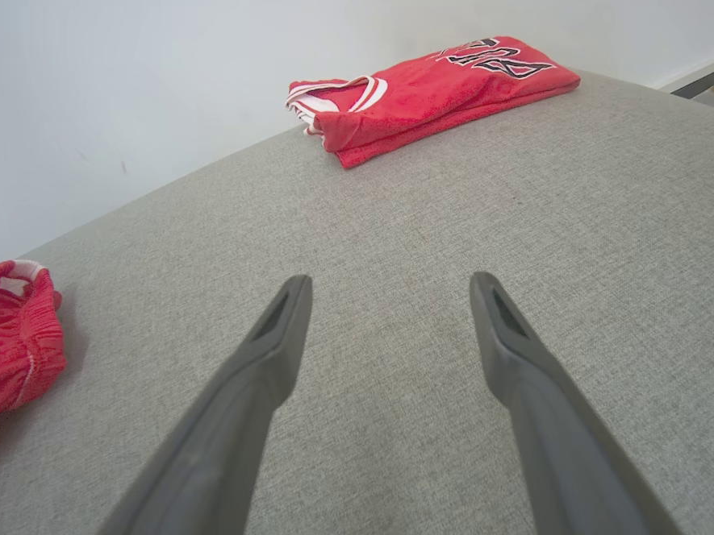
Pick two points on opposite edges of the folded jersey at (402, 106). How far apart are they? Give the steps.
Physical span ≈ 20.9 cm
Edges: (307, 128), (568, 68)
Apparent span = √((568 - 307)² + (128 - 68)²) = 268 px
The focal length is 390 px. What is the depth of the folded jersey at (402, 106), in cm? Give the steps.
Distance from the camera = focal length × physical span / apparent span = 390 × 20.9 / 268 = 30.4 cm
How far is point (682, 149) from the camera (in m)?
0.222
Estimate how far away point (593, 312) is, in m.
0.164
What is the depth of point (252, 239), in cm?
25.8
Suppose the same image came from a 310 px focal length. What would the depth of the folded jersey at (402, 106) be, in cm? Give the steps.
Distance from the camera = focal length × physical span / apparent span = 310 × 20.9 / 268 = 24.2 cm
